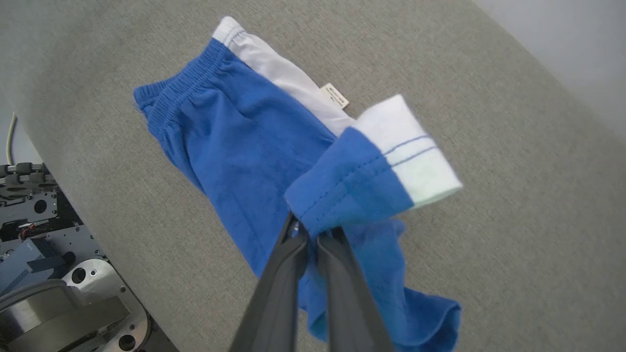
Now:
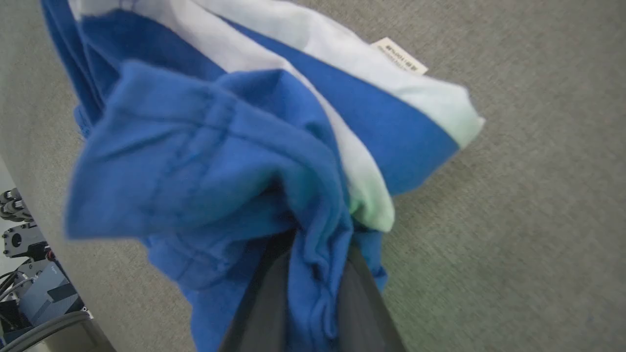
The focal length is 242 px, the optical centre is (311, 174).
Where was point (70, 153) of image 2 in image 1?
[118, 121]
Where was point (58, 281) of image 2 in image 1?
[35, 256]
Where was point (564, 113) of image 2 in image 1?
[420, 114]
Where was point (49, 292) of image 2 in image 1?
[28, 263]
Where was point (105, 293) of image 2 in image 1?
[132, 220]
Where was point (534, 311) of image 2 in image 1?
[402, 215]
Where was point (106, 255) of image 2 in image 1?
[139, 191]
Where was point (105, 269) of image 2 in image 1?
[136, 201]
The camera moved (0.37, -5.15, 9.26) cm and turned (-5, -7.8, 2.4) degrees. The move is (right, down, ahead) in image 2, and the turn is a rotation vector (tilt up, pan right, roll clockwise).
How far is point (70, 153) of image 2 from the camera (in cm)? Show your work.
Same point in image 1: (118, 121)
Lens distortion: too large to triangulate
Estimated depth ≈ 15.5 cm
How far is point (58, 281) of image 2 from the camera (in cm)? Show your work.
Same point in image 1: (35, 256)
Lens distortion: too large to triangulate
Estimated depth ≈ 38.3 cm
